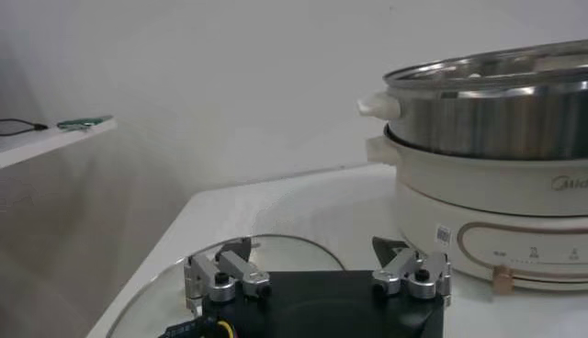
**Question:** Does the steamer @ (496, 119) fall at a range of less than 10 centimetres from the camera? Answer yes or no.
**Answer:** No

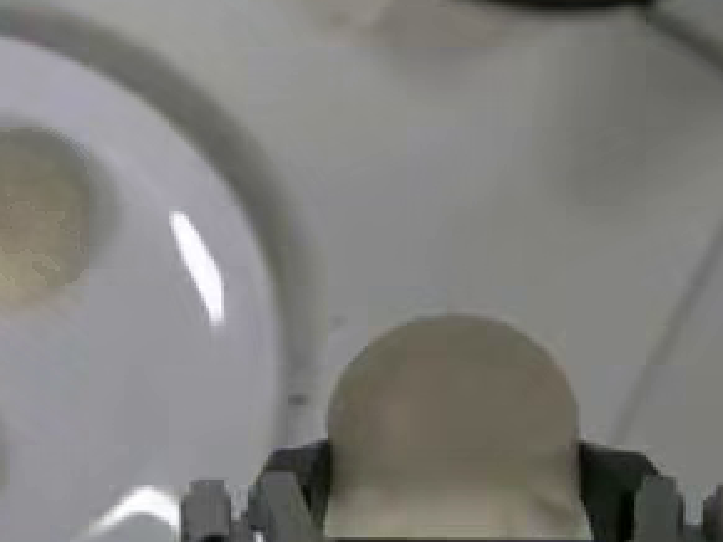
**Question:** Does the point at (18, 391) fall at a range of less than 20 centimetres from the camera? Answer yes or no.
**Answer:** No

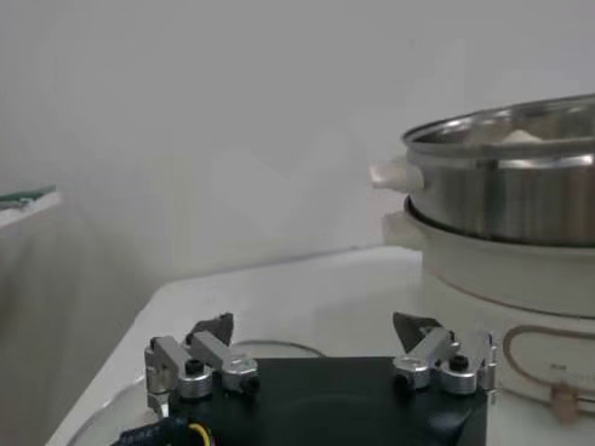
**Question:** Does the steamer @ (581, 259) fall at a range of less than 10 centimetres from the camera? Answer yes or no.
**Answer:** No

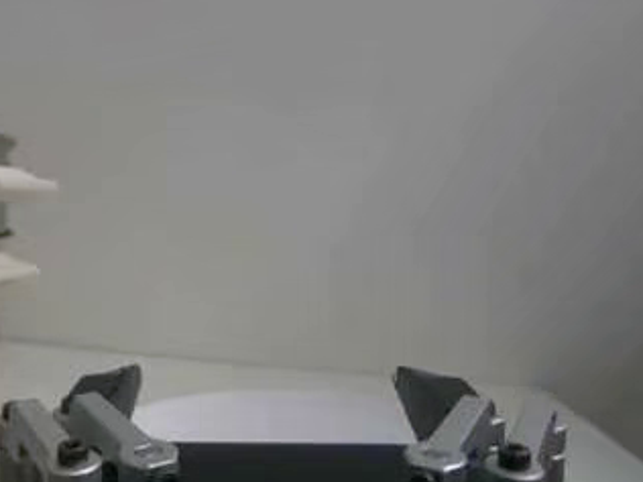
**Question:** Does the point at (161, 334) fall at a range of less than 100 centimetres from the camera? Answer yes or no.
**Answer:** Yes

